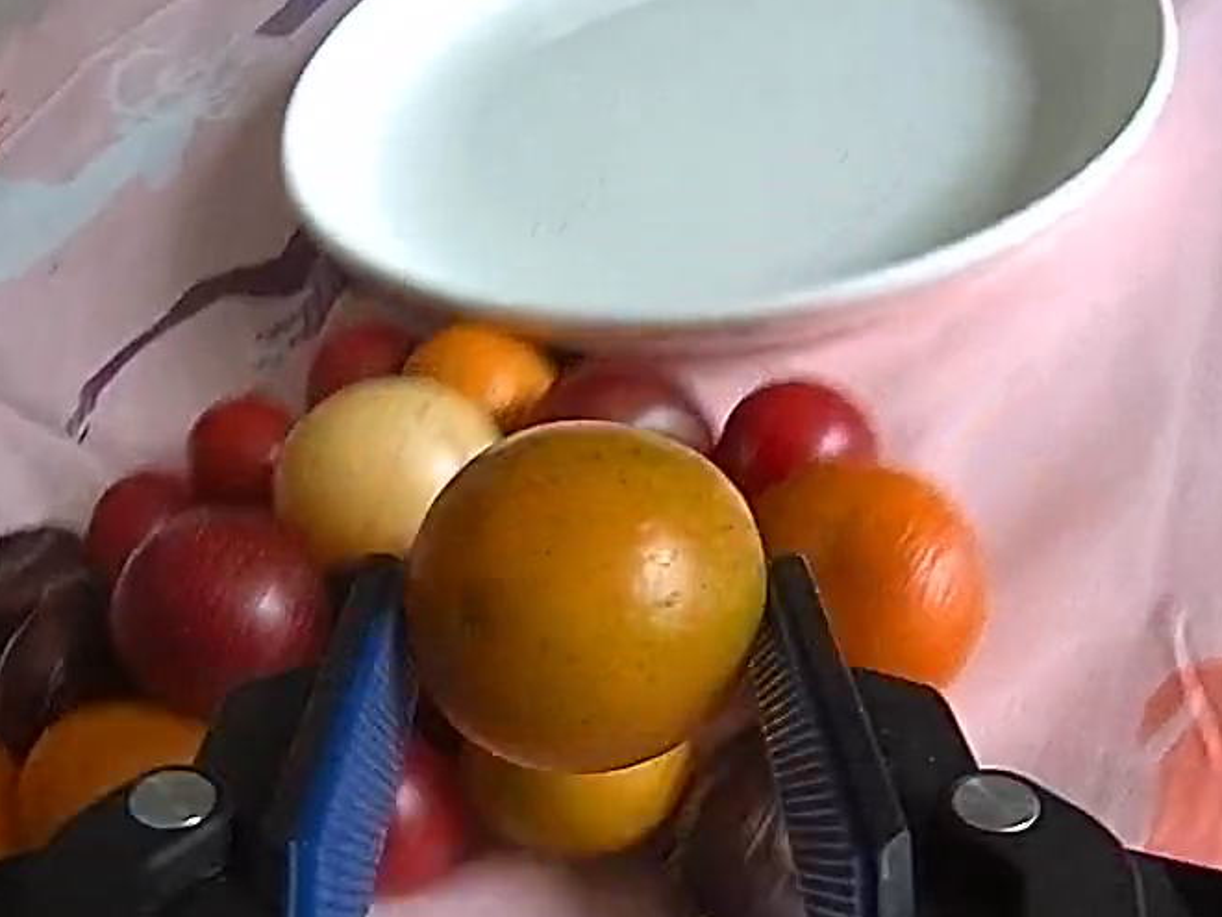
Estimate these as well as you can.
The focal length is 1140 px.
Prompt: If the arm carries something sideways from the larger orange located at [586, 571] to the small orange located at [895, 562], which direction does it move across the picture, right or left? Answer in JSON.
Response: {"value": "right"}

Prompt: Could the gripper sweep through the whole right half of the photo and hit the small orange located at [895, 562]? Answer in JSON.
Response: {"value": "yes"}

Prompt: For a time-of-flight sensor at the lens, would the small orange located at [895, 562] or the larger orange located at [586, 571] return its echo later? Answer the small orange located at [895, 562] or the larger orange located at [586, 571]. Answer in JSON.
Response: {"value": "the small orange"}

